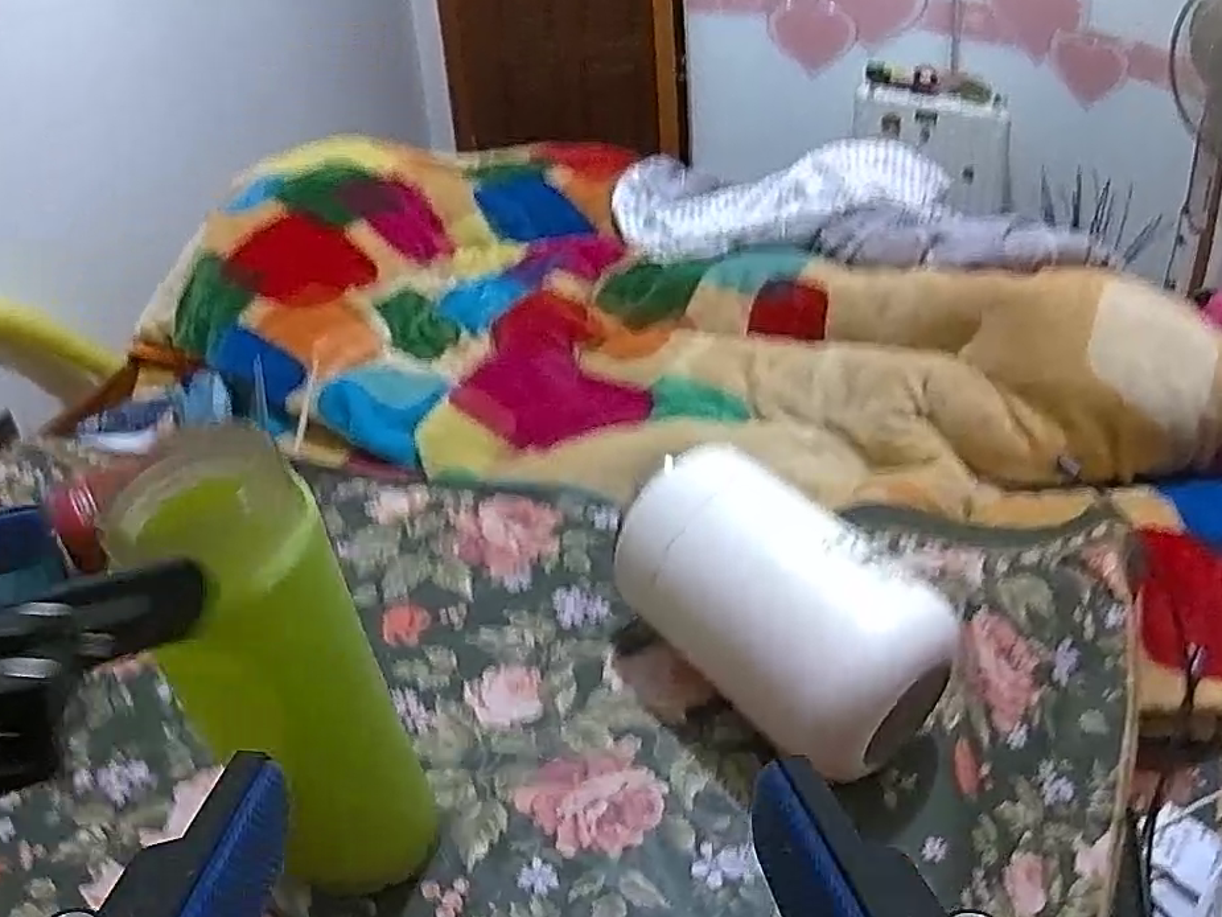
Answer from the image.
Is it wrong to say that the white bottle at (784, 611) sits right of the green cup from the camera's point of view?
no
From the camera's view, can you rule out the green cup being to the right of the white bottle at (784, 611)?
yes
